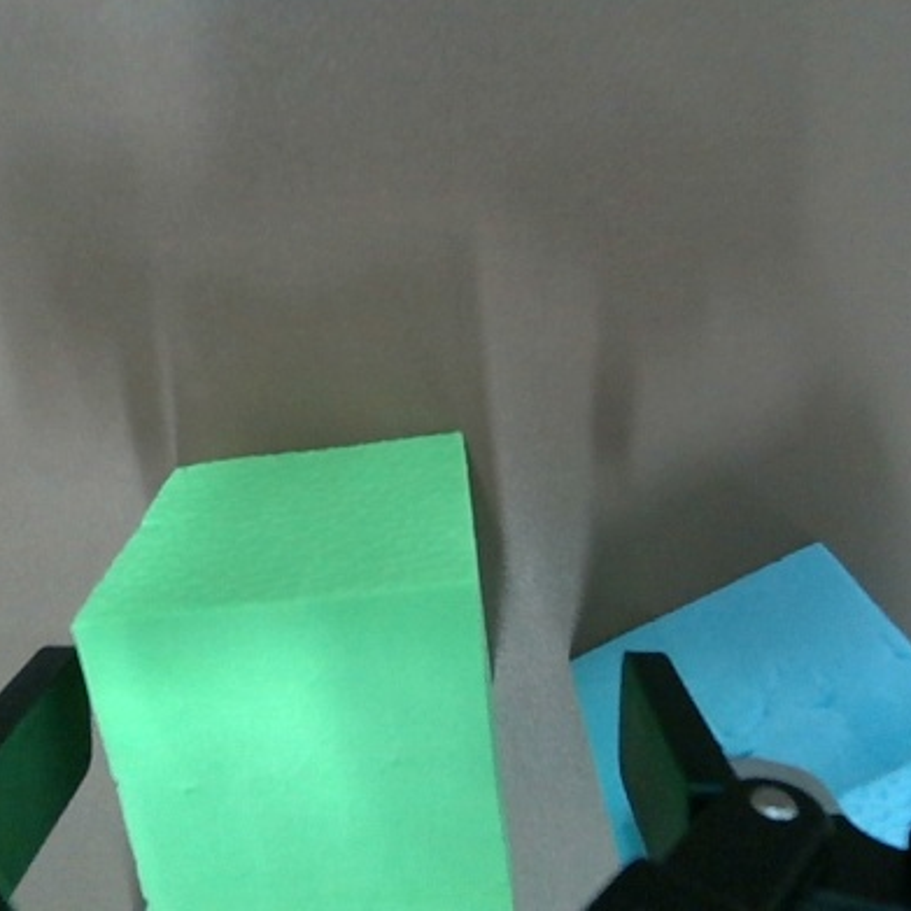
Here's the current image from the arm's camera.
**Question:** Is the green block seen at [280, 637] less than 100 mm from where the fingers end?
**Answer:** yes

